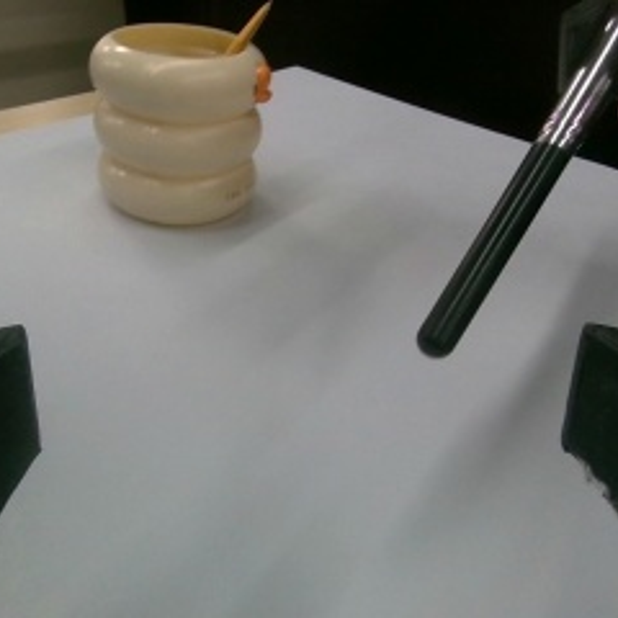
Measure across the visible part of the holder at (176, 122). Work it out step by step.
True size ≈ 9.4 cm
Opposite edges: (96, 114), (258, 114)
Size in pixels = 258 - 96 = 162 px
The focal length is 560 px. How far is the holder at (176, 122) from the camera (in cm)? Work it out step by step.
Distance = focal length × true size / size in pixels = 560 × 9.4 / 162 = 32.5 cm
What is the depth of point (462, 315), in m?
0.166
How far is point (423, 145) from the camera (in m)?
0.495
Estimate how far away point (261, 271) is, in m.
0.319
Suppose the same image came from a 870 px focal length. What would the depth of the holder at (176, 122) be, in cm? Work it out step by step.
Distance = focal length × true size / size in pixels = 870 × 9.4 / 162 = 50.5 cm
